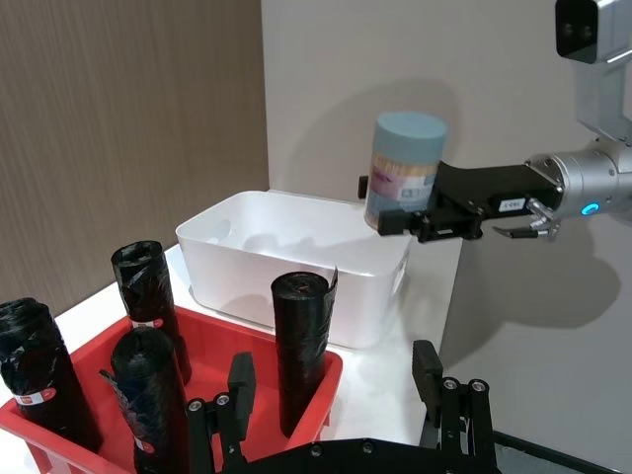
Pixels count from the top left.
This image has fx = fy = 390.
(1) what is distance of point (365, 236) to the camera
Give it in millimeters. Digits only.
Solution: 631
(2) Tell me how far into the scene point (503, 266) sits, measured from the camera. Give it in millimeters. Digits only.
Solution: 883
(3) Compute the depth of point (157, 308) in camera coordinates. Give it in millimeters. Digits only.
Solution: 372
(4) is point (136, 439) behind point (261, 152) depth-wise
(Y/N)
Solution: N
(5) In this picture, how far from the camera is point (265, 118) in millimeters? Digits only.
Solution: 948
